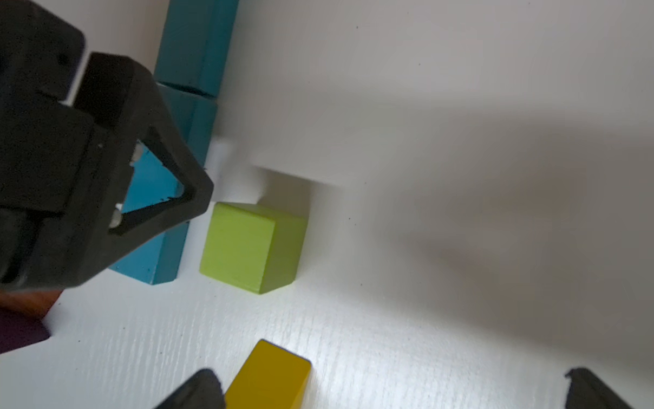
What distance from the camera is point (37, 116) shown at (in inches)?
4.66

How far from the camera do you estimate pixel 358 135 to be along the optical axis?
172 millimetres

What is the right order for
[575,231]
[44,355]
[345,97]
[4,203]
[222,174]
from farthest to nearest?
[44,355] > [222,174] > [345,97] > [575,231] > [4,203]

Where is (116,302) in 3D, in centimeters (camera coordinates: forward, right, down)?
(21.8, -11.0, 4.8)

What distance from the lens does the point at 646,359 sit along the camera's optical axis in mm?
128

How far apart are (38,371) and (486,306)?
0.24m

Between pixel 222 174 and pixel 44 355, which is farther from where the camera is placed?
pixel 44 355

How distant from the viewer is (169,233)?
0.19 metres

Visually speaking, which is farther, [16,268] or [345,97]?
[345,97]

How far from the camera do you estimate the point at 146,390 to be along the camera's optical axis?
0.680ft

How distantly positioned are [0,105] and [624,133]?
0.685ft

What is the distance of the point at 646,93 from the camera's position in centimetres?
13.0

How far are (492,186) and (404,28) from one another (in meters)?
0.08

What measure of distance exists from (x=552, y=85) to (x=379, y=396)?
0.487 feet

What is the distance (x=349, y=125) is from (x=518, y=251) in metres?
0.09

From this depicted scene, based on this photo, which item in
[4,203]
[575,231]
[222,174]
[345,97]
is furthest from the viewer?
[222,174]

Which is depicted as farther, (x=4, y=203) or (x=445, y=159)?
(x=445, y=159)

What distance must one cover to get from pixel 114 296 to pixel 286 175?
0.12 metres

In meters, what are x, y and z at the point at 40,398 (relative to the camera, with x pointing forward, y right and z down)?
(0.231, -0.153, 0.098)

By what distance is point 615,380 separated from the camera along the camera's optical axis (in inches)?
5.18

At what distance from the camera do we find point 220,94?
20.1cm

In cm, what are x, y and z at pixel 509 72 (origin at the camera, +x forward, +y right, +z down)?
(14.9, 8.1, -5.5)

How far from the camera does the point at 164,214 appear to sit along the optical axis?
164mm
